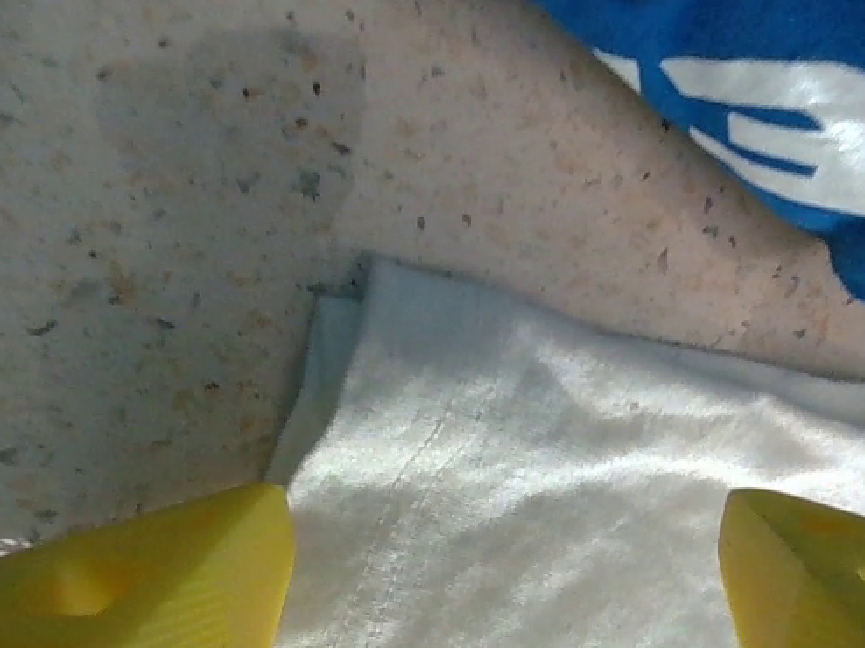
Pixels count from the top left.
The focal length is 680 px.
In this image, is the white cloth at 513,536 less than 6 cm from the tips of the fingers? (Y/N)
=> Y
